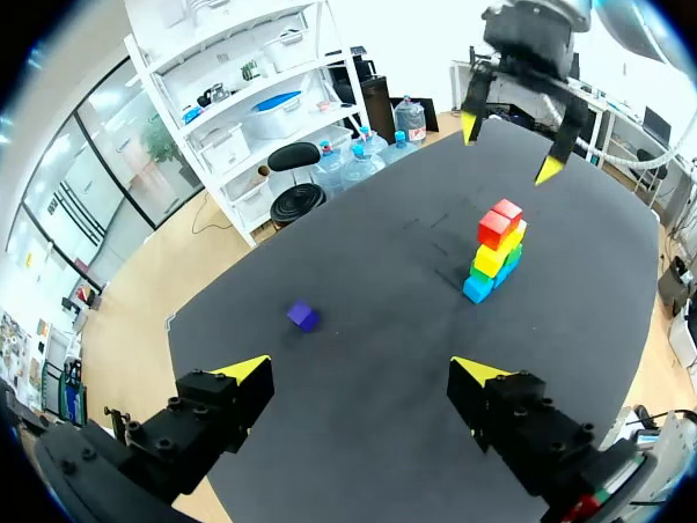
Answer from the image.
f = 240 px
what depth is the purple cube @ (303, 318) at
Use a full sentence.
The distance between the lens and the purple cube @ (303, 318) is 33 cm.
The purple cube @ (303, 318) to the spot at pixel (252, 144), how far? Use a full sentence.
Measured point to point, the purple cube @ (303, 318) and the spot at pixel (252, 144) are 149 cm apart.
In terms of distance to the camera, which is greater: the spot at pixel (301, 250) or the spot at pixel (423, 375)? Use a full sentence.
Ranking the spot at pixel (301, 250) and the spot at pixel (423, 375) by depth, the farther comes out as the spot at pixel (301, 250).
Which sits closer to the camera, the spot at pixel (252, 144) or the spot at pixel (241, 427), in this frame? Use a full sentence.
For the spot at pixel (252, 144) versus the spot at pixel (241, 427), closer to the camera is the spot at pixel (241, 427).
